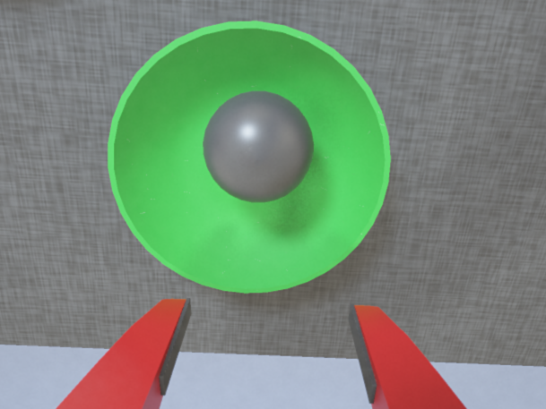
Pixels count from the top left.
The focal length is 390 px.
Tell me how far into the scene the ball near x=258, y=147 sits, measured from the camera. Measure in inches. Roughly 7.1 in.
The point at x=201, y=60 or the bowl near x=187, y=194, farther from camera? The bowl near x=187, y=194.
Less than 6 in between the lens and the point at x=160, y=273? No.
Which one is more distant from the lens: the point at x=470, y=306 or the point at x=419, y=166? The point at x=470, y=306.
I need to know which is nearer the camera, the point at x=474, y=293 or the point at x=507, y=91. The point at x=507, y=91.
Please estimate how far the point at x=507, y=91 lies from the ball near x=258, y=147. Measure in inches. Roughly 6.4 in.
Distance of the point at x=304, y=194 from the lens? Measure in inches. Roughly 10.0 in.
